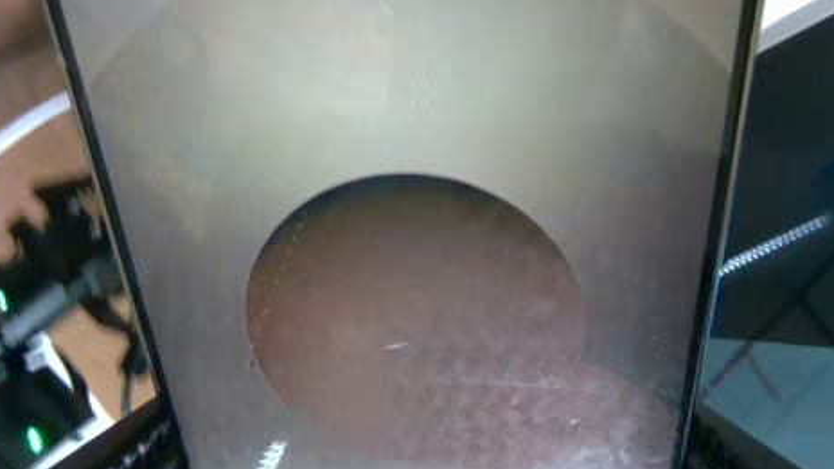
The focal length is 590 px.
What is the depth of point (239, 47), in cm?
7.0
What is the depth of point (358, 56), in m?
0.070
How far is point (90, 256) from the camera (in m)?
0.387
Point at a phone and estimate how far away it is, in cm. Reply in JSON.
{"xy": [410, 96], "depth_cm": 7.2}
